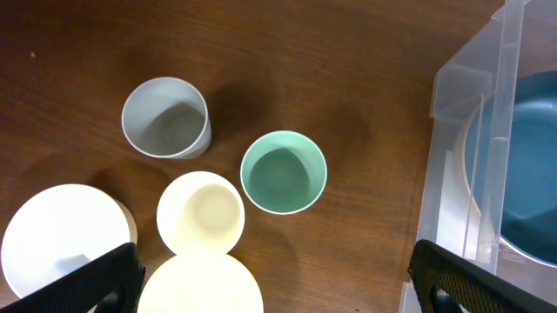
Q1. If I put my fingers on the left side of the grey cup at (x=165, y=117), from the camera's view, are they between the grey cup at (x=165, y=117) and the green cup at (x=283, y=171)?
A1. no

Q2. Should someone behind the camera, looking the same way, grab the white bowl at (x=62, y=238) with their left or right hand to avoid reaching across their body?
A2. left

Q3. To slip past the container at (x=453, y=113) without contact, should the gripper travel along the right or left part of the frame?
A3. left

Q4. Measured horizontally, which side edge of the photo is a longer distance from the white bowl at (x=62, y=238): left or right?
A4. right

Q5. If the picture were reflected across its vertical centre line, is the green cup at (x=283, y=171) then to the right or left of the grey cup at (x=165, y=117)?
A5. left

